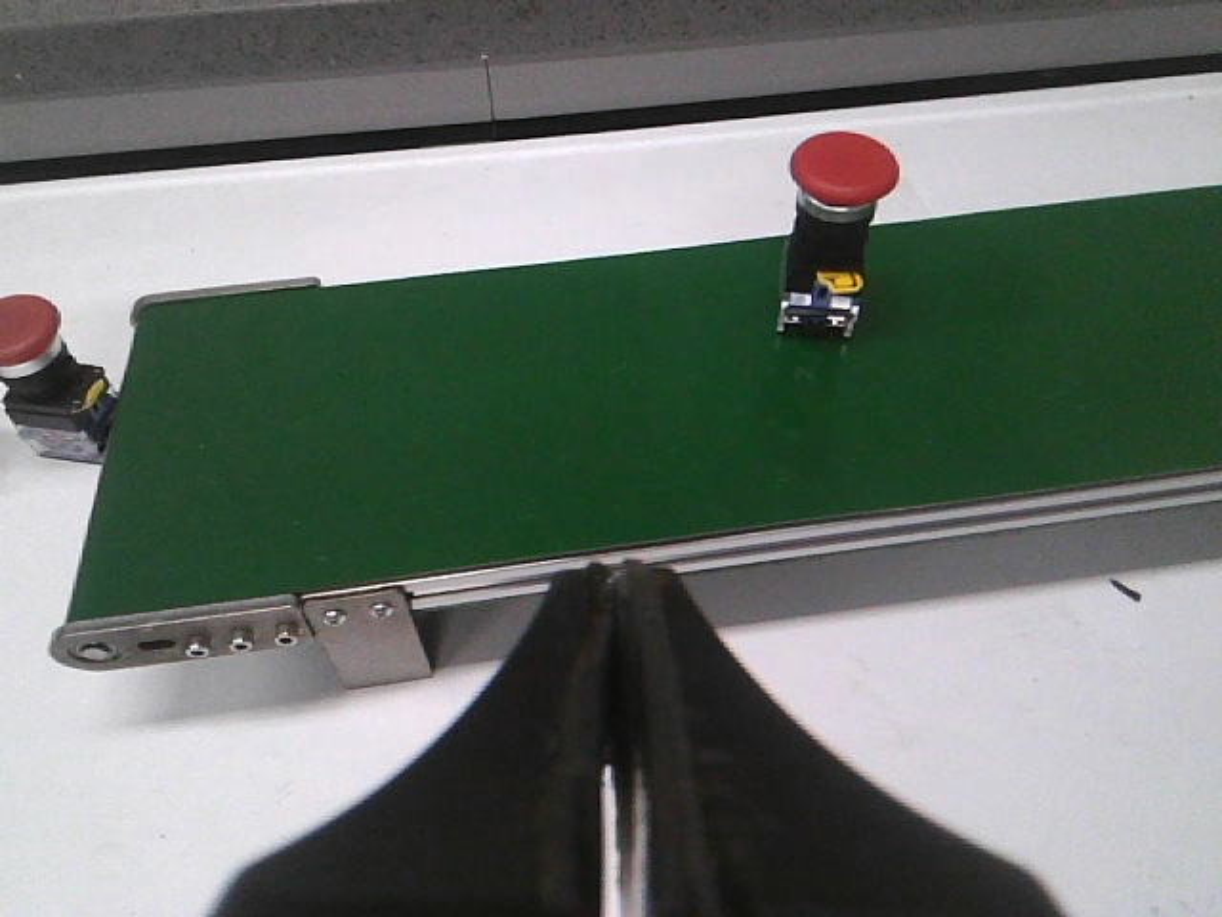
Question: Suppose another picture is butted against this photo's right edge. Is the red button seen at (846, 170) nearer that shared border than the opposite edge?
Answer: yes

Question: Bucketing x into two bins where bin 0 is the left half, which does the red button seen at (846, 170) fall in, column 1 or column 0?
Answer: column 1

